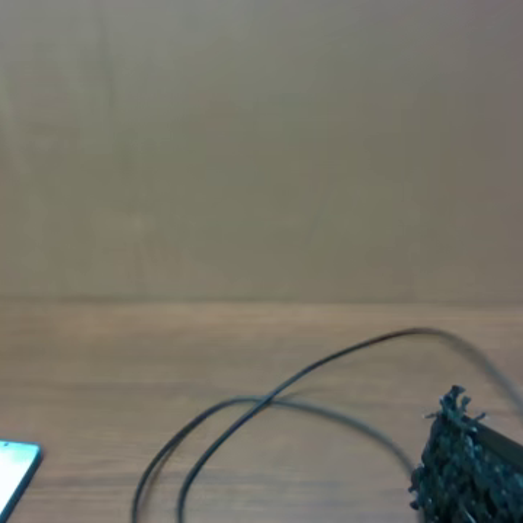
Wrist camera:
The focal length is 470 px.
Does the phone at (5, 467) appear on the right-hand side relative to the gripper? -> No.
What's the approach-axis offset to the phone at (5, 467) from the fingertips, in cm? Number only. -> 23.3
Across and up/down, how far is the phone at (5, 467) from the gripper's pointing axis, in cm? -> 17.9 left, 27.4 down
